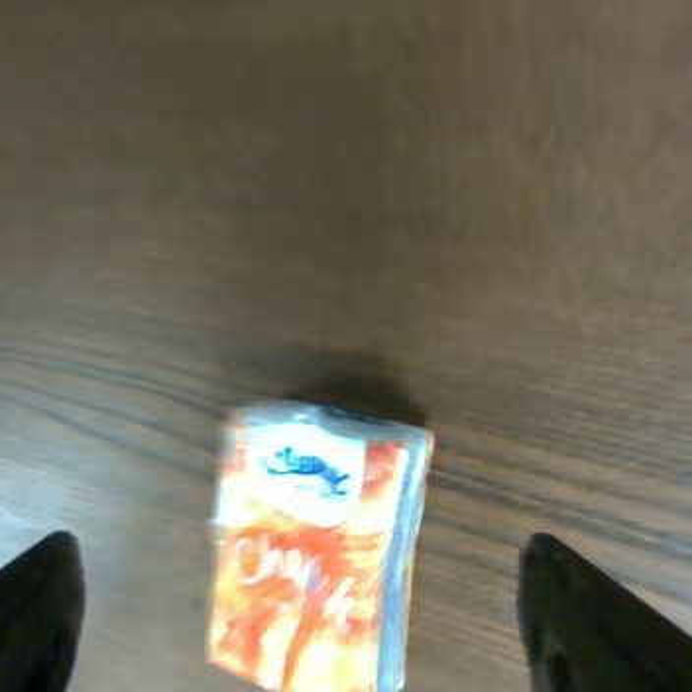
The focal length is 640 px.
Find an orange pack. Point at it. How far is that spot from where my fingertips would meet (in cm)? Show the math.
Where the fingertips would meet: pixel (291, 570), depth ≈ 9.5 cm
Orange pack: pixel (323, 466), depth ≈ 16.3 cm
Ahead = object depth − fingertip depth = 16.3 − 9.5 = 6.8 cm
Right of the fingertips ≈ 0.8 cm
Down from the fingertips ≈ -0.1 cm
Total distance = √(ahead² + right² + down²) = √(6.8² + 0.8² + (-0.1)²) = 6.8 cm
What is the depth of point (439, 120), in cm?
17.7
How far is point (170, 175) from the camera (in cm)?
21.2
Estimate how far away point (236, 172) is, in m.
0.202
